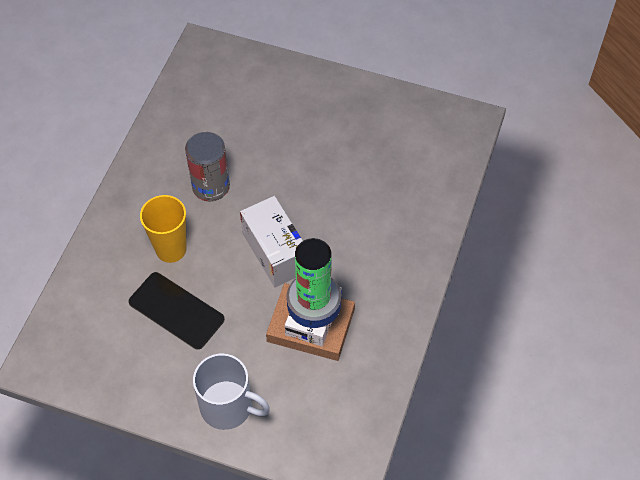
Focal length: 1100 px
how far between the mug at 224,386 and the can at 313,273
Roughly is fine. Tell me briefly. About 1 ft, straight-line.
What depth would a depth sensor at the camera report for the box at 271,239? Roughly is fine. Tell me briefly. Looks like 6 ft.
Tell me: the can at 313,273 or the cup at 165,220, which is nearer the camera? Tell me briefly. The can is nearer the lens.
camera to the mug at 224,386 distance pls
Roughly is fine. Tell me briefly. About 6 ft.
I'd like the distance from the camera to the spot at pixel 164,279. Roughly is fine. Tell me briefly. The camera is 6 ft from the spot at pixel 164,279.
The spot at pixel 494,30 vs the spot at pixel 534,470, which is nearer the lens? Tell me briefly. The spot at pixel 534,470.
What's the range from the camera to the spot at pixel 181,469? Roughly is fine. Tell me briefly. Roughly 8 ft.
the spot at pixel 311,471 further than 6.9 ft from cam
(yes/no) no
